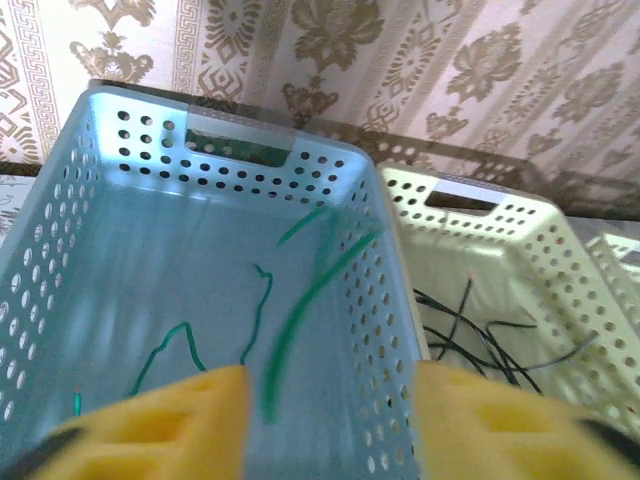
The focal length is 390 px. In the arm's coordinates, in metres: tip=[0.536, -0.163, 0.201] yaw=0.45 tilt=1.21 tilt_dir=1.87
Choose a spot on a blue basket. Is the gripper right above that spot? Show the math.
Blue basket: at (90, 240)
Where the gripper would land: below the picture
Offset right in the picture ≈ -0.117 m
Offset up in the picture ≈ 0.146 m
Picture right, in the arm's axes = (cos(yaw), sin(yaw)) = (cos(0.45), sin(0.45)) = (0.900, 0.435)
Picture up, in the arm's axes = (-sin(yaw), cos(yaw)) = (-0.435, 0.900)
Move = offset right × picture right + offset up × picture up = -0.117 × (0.900, 0.435) + 0.146 × (-0.435, 0.900) = (-0.169, 0.081) m
Goal = tip + move = (0.536, -0.163) + (-0.169, 0.081) = (0.367, -0.082) m
Length of the move = √((-0.169)² + 0.081²) = 0.187 m
Lined up (within 0.02 m)? 0.187 ≥ 0.02, so no
